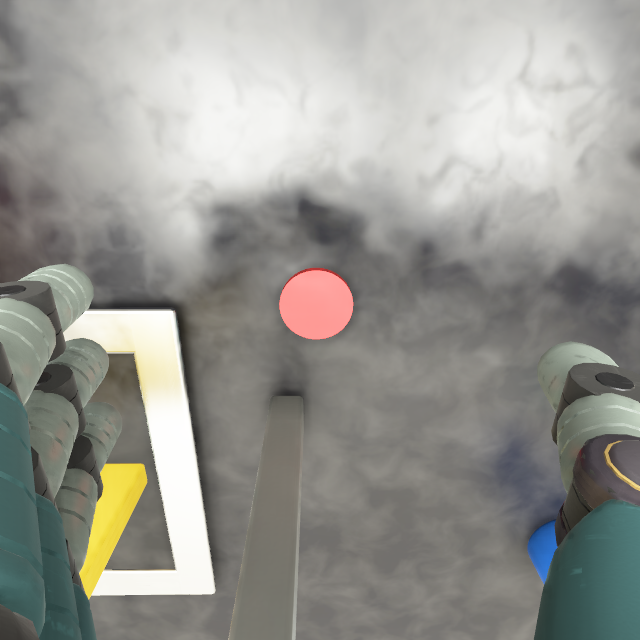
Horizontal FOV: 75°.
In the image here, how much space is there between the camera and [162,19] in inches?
10.50

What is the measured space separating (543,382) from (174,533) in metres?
0.39

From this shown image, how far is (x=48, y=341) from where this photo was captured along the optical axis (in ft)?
0.46

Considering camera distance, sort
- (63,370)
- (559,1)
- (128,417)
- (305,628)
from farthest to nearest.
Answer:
(305,628)
(128,417)
(559,1)
(63,370)

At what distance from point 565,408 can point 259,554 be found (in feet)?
0.57

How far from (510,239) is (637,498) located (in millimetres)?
254

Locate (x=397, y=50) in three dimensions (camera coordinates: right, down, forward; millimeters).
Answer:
(52, -179, 275)

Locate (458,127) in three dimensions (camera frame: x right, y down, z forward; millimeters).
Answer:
(98, -137, 293)

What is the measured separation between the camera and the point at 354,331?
1.162 feet

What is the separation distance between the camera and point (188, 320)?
34.9 cm

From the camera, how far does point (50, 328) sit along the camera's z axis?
14.4 centimetres

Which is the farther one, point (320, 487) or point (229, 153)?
point (320, 487)

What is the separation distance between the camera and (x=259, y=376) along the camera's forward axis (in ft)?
1.22

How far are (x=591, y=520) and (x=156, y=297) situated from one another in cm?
31.9

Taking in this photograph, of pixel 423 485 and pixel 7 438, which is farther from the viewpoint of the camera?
pixel 423 485

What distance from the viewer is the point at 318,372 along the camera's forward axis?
370 millimetres

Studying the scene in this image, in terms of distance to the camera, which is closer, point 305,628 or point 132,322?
point 132,322

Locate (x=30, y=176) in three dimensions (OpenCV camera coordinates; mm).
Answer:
(-212, -105, 303)

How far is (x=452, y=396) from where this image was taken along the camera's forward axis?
38.1 cm

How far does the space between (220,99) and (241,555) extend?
1.472 feet

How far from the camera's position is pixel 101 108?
11.27 inches

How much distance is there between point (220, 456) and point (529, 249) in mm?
334

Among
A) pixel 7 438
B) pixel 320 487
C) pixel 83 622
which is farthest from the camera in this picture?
pixel 320 487
